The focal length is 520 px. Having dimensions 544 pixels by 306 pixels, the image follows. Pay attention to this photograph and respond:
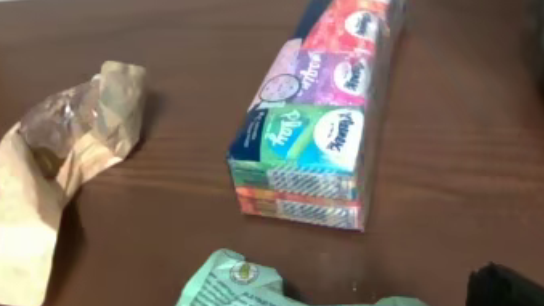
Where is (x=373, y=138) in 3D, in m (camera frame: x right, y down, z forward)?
(0.061, -0.009, 0.328)

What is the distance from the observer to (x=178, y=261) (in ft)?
1.011

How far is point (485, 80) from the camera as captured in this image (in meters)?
0.397

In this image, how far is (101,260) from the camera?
1.036 feet

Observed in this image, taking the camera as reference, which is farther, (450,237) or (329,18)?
(329,18)

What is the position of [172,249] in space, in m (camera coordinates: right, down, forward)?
(-0.061, 0.058, 0.316)

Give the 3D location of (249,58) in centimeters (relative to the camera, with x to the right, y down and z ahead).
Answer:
(-2.1, -8.5, 46.5)

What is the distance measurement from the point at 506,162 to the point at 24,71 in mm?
443

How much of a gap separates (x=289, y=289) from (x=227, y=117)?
0.162m

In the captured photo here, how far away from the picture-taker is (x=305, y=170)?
283 millimetres

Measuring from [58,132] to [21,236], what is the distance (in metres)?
0.092

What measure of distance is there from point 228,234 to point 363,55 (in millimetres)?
142

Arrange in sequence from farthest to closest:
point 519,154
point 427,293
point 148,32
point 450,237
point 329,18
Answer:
1. point 148,32
2. point 329,18
3. point 519,154
4. point 450,237
5. point 427,293

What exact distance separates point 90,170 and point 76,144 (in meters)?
0.022

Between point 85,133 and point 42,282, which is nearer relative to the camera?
point 42,282

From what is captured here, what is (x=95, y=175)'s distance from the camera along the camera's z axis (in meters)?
0.372

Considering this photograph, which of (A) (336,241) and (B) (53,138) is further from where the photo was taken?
(B) (53,138)

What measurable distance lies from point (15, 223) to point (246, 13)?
33.2 centimetres

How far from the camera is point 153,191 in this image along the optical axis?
0.355 metres

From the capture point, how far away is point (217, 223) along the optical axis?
327 mm

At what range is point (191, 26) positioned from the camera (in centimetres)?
53.1

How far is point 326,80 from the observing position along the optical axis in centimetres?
32.3

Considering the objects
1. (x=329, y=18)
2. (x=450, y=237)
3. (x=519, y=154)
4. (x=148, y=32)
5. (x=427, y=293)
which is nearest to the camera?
(x=427, y=293)
